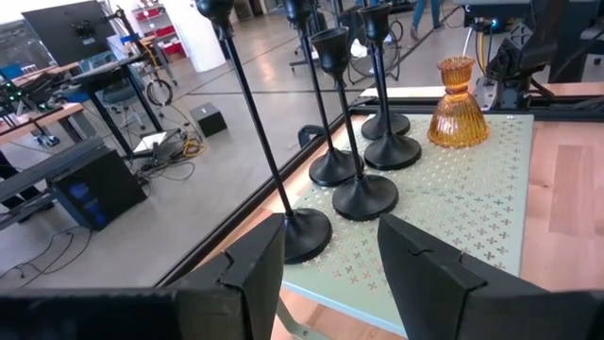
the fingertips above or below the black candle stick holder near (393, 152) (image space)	below
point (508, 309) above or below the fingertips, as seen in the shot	below
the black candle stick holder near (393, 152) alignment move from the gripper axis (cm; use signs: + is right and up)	+9, -4
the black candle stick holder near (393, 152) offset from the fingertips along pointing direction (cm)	25
